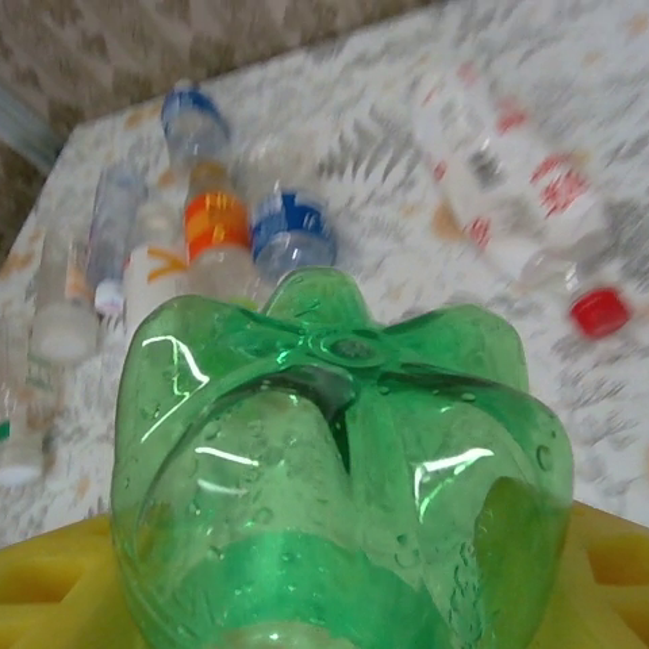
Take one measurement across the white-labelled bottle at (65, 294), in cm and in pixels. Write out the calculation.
Real span ≈ 5.6 cm
Opposite edges: (37, 294), (91, 294)
Span in pixels = 91 - 37 = 54 px
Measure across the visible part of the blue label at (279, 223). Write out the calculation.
Real span ≈ 5.5 cm
Opposite edges: (253, 226), (324, 220)
Span in pixels = √((324 - 253)² + (226 - 220)²) = 71 px
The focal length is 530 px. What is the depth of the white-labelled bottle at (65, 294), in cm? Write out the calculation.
Distance = focal length · real span / span in pixels = 530 · 5.6 / 54 = 55.0 cm
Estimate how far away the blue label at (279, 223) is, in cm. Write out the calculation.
Distance = focal length · real span / span in pixels = 530 · 5.5 / 71 = 41.1 cm
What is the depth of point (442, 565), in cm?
6.1
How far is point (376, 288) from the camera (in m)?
0.400
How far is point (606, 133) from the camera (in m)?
0.369
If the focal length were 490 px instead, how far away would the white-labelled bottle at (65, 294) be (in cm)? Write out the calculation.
Distance = focal length · real span / span in pixels = 490 · 5.6 / 54 = 50.8 cm
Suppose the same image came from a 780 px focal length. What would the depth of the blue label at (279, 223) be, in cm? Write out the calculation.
Distance = focal length · real span / span in pixels = 780 · 5.5 / 71 = 60.4 cm
